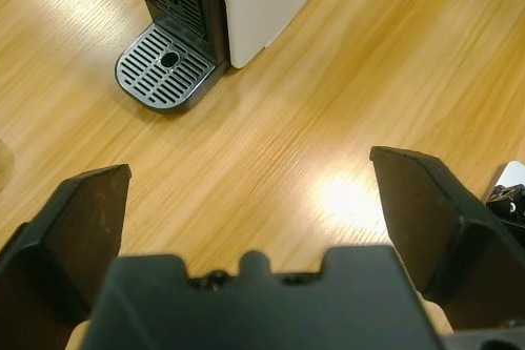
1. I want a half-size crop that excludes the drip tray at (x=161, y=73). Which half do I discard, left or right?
left
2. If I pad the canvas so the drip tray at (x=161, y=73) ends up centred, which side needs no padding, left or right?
right
